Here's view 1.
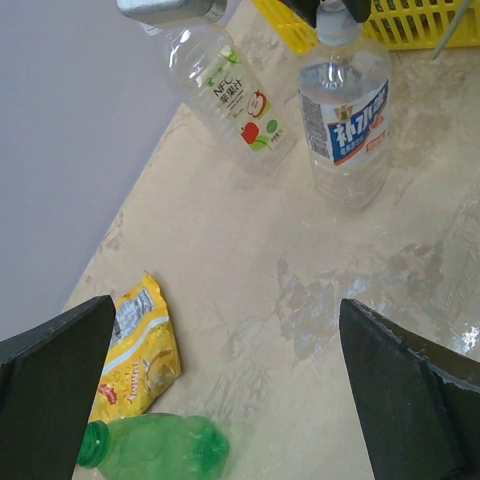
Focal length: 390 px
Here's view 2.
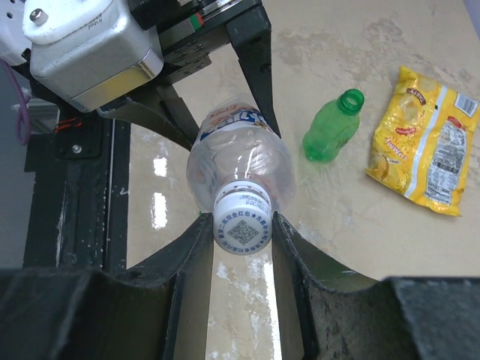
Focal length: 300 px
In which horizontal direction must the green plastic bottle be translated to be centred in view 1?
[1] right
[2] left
1
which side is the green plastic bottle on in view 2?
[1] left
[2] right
2
